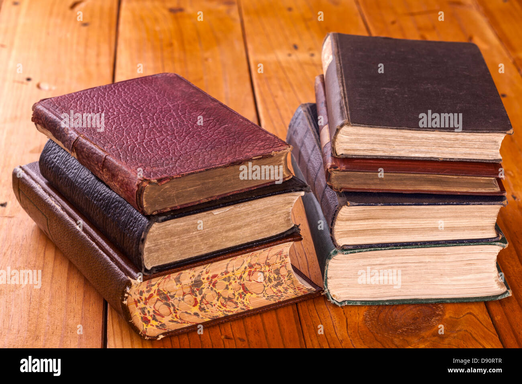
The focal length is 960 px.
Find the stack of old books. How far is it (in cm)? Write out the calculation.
Position in the image: (165, 203)
Endpoints: (34, 111), (305, 297)
Span in the image = sqrt((305 - 34)^2 + (297 - 111)^2) = 329 px
True span: about 22.4 cm
Distance = focal length * true span / span in the image = 960 * 22.4 / 329 = 65.4 cm
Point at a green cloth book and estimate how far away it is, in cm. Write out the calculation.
Position in the image: (406, 267)
Endpoints: (317, 255), (506, 283)
Span in the image = sqrt((506 - 317)^2 + (283 - 255)^2) = 191 px
True span: about 13.8 cm
Distance = focal length * true span / span in the image = 960 * 13.8 / 191 = 69.4 cm
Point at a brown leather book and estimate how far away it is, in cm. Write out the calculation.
Position in the image: (173, 285)
Endpoints: (19, 201), (319, 293)
Span in the image = sqrt((319 - 19)^2 + (293 - 201)^2) = 314 px
True span: about 21.7 cm
Distance = focal length * true span / span in the image = 960 * 21.7 / 314 = 66.3 cm
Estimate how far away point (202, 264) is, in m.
0.647
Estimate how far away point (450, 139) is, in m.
0.674
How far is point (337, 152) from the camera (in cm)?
67.3
